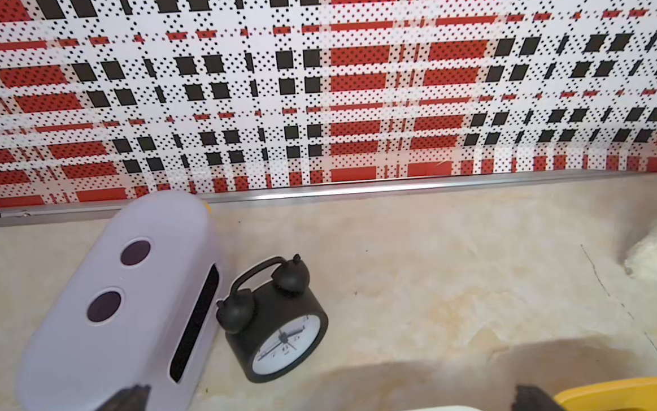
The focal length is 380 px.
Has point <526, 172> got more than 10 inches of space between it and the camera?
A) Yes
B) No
A
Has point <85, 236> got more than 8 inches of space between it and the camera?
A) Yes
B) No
A
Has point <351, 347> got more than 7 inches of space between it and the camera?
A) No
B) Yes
B
